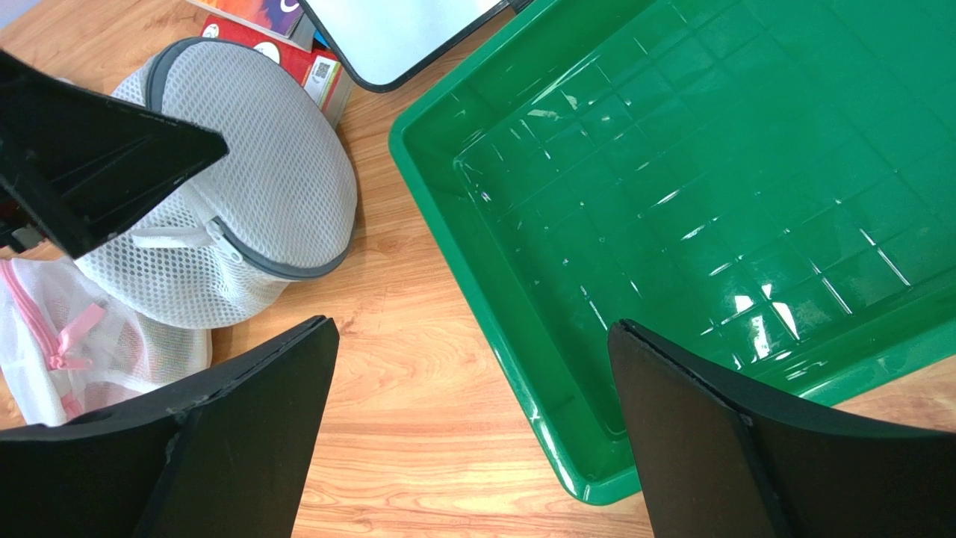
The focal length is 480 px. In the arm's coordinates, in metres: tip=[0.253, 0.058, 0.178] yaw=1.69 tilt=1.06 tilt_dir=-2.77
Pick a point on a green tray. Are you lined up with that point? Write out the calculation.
Green tray: at (696, 169)
Going straight down, the gripper lands at: (585, 325)
Offset right in the image ≈ 0.068 m
Offset up in the image ≈ 0.090 m
Image right, in the arm's axes = (cos(yaw), sin(yaw)) = (cos(1.69), sin(1.69)) = (-0.119, 0.993)
Image up, in the arm's axes = (-sin(yaw), cos(yaw)) = (-0.993, -0.119)
Move = offset right × image right + offset up × image up = 0.068 × (-0.119, 0.993) + 0.090 × (-0.993, -0.119) = (-0.097, 0.057) m
New position = tip + move = (0.253, 0.058) + (-0.097, 0.057) = (0.156, 0.115) m
Length of the move = √((-0.097)² + 0.057²) = 0.113 m
Lined up (within 0.02 m)? 0.113 ≥ 0.02, so no
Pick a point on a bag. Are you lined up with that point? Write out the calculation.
Bag: at (252, 186)
Going straight down, the gripper lands at: (585, 325)
Offset right in the image ≈ -0.170 m
Offset up in the image ≈ 0.083 m
Image right, in the arm's axes = (cos(yaw), sin(yaw)) = (cos(1.69), sin(1.69)) = (-0.119, 0.993)
Image up, in the arm's axes = (-sin(yaw), cos(yaw)) = (-0.993, -0.119)
Move = offset right × image right + offset up × image up = -0.170 × (-0.119, 0.993) + 0.083 × (-0.993, -0.119) = (-0.062, -0.179) m
New position = tip + move = (0.253, 0.058) + (-0.062, -0.179) = (0.191, -0.121) m
Length of the move = √((-0.062)² + (-0.179)²) = 0.189 m
Lined up (within 0.02 m)? 0.189 ≥ 0.02, so no
